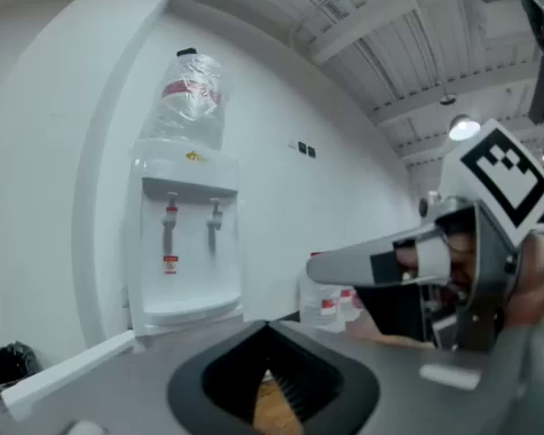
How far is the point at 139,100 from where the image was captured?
0.672 metres

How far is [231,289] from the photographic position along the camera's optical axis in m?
0.423

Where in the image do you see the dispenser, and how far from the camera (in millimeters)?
[182, 245], 371 millimeters

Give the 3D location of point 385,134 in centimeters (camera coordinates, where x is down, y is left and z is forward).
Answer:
(-205.5, -275.9, 370.7)

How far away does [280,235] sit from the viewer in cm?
108.5

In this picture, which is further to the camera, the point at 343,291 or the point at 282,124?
the point at 282,124

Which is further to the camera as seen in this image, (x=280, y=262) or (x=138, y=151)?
(x=280, y=262)

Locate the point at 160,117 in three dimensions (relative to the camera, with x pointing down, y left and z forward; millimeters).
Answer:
(-304, 314, 413)

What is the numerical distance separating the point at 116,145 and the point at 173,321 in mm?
803

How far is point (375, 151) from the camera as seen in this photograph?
2.975 metres

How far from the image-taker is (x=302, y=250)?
119.0 centimetres

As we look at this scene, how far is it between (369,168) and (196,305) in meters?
2.905

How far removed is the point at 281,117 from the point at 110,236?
1.440m

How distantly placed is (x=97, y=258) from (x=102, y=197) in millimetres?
253

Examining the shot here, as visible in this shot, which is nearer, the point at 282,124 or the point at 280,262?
the point at 280,262

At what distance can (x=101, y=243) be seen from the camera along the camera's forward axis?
0.490 meters

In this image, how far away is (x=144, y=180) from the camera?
31.2 centimetres

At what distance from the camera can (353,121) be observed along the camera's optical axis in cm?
257.3
